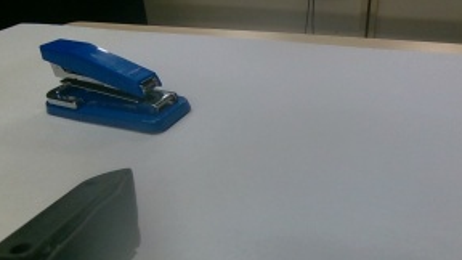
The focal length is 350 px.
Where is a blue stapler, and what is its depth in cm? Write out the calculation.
Position in the image: (111, 93)
Edges: (107, 123), (119, 57)
Size in the image = √((119 - 107)² + (123 - 57)²) = 67 px
Physical size ≈ 5.6 cm
Depth = focal length × physical size / size in the image = 350 × 5.6 / 67 = 29.3 cm
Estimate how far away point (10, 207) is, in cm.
21.4
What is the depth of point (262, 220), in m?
0.194
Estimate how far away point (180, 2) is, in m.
1.601
